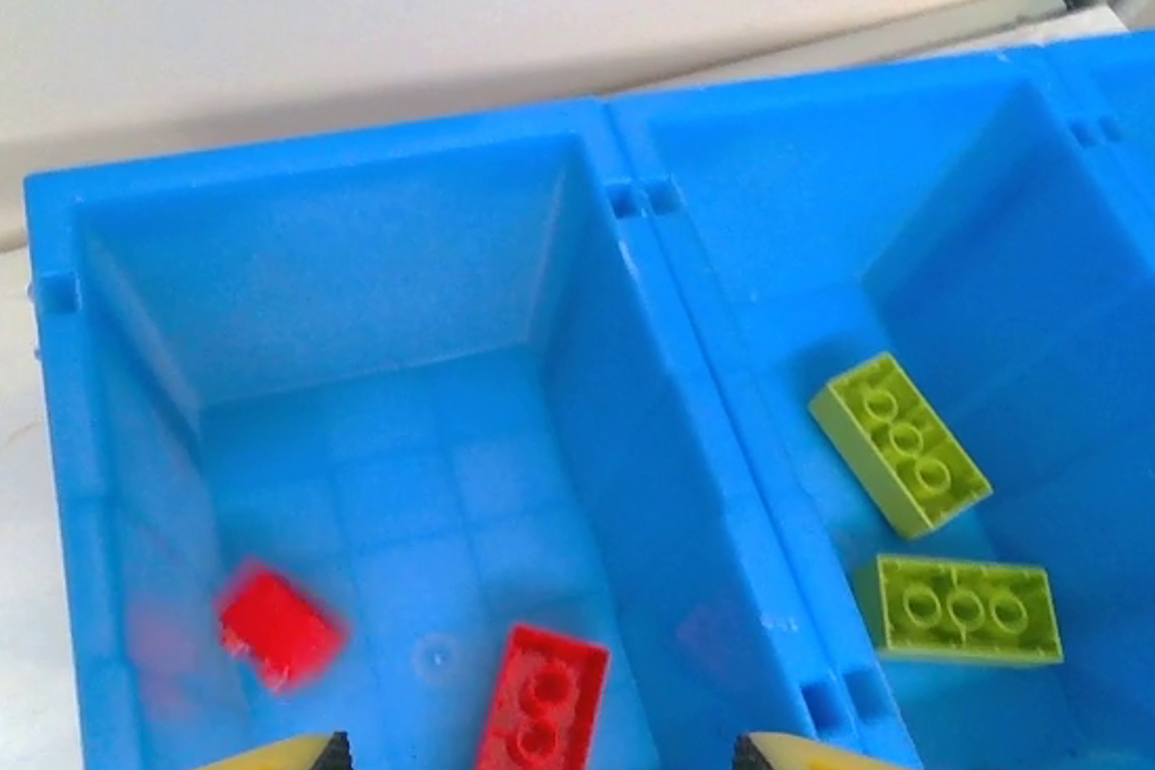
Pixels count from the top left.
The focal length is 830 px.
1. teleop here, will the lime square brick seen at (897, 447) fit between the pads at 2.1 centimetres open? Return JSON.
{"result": false}
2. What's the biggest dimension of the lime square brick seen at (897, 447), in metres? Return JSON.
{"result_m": 0.064}
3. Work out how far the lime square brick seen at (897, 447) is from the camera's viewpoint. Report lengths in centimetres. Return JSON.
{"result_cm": 30.3}
